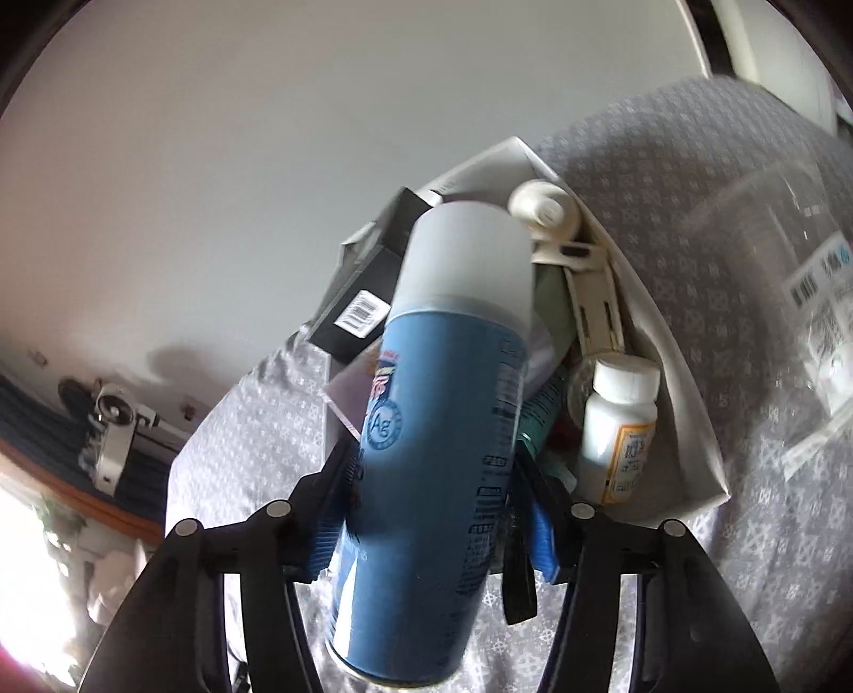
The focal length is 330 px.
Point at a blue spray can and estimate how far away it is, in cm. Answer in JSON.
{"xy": [445, 398], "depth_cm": 9.4}
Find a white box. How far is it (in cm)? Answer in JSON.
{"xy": [682, 482], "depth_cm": 14.7}
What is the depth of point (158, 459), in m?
1.769
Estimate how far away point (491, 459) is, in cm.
9.4
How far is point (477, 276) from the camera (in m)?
0.104
